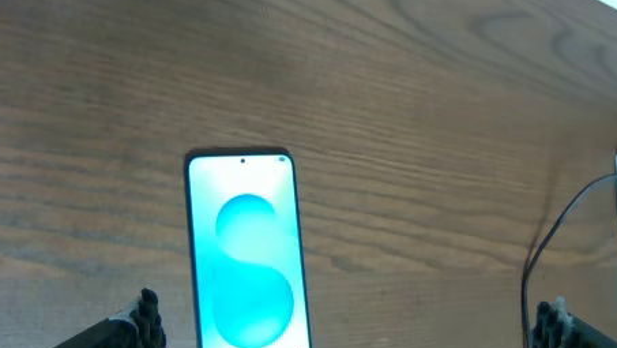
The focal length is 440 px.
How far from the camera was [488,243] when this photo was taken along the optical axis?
407mm

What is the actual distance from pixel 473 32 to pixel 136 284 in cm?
37.9

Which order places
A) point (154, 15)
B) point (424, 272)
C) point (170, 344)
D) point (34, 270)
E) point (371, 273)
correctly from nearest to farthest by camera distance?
point (34, 270)
point (170, 344)
point (154, 15)
point (371, 273)
point (424, 272)

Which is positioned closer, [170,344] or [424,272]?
[170,344]

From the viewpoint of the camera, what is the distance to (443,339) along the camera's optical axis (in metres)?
0.370

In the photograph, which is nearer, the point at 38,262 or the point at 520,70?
the point at 38,262

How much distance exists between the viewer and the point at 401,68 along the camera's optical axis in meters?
0.389

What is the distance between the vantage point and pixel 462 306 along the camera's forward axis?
1.259 feet

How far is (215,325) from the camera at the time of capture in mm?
286

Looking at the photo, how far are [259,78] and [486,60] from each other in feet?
0.822

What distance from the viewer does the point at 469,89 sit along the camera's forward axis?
1.389 feet

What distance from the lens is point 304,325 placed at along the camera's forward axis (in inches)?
12.23

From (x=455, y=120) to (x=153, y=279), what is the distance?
0.292 metres

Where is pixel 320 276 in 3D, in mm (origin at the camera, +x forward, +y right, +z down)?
(329, 10, 76)

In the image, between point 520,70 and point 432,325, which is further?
point 520,70

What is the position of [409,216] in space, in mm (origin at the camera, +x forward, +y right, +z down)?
(371, 86, 36)

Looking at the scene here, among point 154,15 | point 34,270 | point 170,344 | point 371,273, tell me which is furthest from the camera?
point 371,273

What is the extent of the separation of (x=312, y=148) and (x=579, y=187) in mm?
343

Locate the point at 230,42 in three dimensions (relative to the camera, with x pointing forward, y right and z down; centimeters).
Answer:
(32.3, -5.5, -9.3)

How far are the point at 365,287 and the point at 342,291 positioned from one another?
0.83 inches

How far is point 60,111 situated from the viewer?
272 millimetres

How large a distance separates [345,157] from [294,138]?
0.045m

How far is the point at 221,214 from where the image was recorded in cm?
29.7
